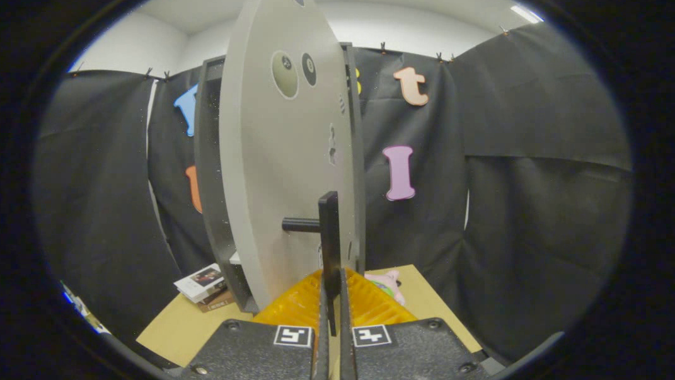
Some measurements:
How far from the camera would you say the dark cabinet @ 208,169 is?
426 mm
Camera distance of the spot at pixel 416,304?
637 mm
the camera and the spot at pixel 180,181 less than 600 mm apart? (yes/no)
no
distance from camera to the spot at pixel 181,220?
841 mm
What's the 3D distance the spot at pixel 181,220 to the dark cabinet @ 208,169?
712 mm
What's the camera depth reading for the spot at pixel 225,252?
466 mm
